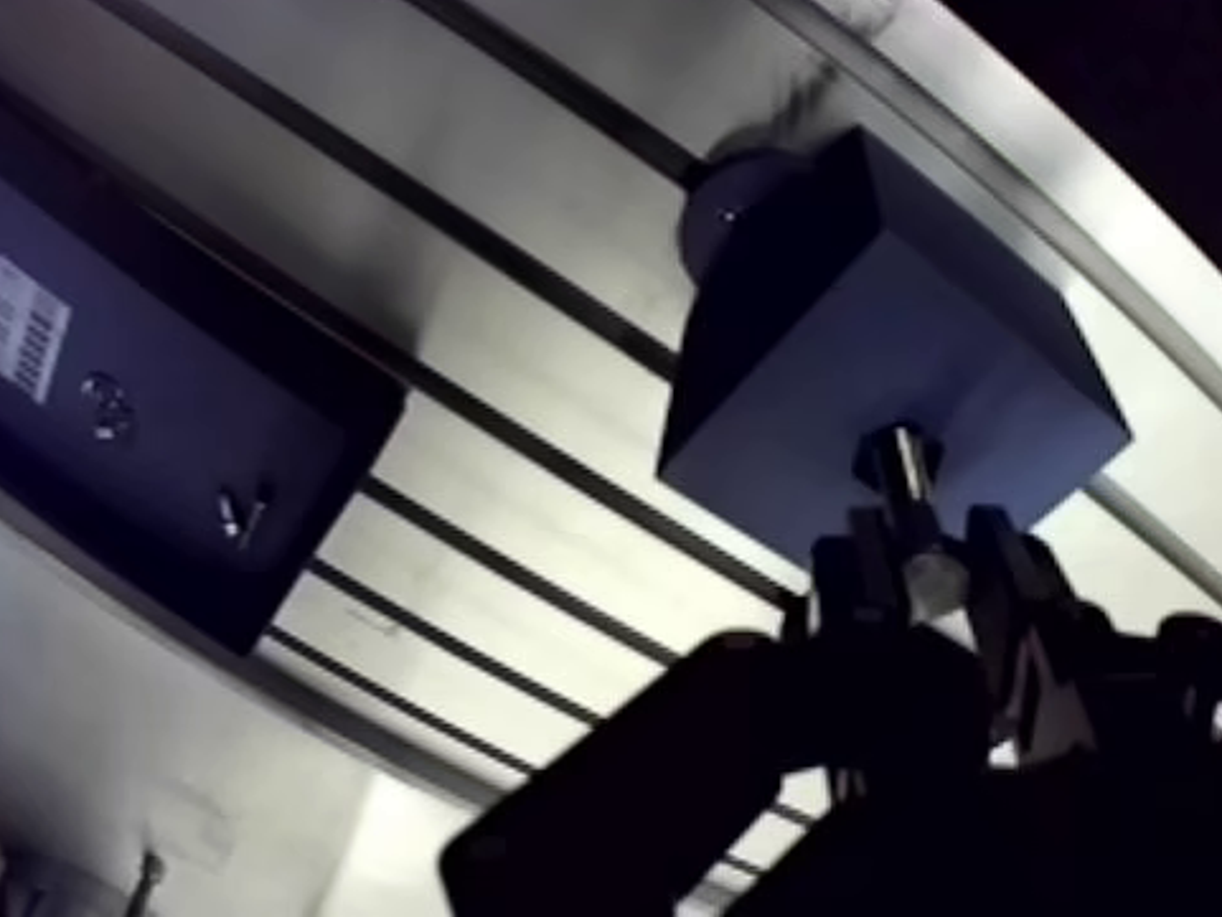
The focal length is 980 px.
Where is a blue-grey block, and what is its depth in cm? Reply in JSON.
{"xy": [875, 321], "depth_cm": 18.6}
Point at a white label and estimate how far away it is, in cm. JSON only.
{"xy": [21, 328], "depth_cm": 26.4}
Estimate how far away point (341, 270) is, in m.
0.260
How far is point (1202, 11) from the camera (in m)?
1.036
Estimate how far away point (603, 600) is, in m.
0.330
